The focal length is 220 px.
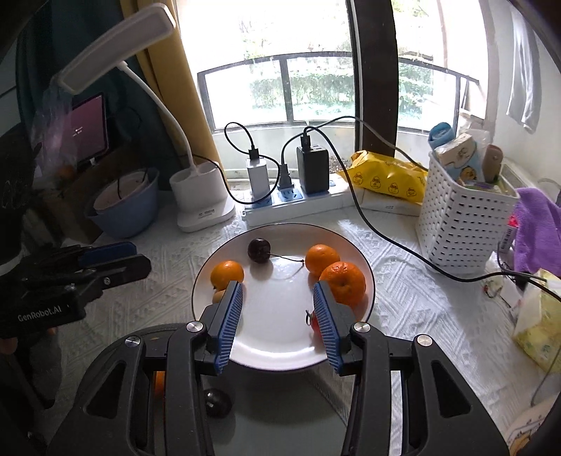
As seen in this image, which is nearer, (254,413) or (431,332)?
(254,413)

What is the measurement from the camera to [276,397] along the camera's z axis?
5.42 inches

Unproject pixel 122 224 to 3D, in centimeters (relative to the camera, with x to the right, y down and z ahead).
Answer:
(-25.7, -0.8, 29.3)

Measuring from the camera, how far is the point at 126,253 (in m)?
0.164

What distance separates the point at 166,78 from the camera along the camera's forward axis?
24.3cm

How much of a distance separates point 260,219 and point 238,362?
211 millimetres

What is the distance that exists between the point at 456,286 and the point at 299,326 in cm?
18.8

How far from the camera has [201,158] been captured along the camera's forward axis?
353 mm

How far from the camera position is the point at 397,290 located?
0.200 m

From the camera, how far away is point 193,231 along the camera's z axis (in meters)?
0.327

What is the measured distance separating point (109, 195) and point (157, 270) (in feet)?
0.703

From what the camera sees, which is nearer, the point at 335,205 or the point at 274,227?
the point at 274,227

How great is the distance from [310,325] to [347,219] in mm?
180

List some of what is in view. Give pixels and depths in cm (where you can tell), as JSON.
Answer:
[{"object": "white plate", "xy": [281, 344], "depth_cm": 17.2}, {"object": "power strip", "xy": [298, 205], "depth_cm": 31.2}, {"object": "white basket", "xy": [463, 218], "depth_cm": 15.1}, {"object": "blue bowl", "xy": [124, 207], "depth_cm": 27.4}, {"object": "tomato", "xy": [315, 323]}, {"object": "dark cherry", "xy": [258, 249], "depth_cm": 24.3}]

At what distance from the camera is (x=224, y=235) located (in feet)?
1.023

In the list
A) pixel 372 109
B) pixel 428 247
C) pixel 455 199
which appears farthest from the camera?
pixel 372 109

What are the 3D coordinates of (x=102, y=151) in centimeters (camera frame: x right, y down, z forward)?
(-41.1, -18.3, 35.8)

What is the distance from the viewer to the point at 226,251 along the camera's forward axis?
0.815 ft
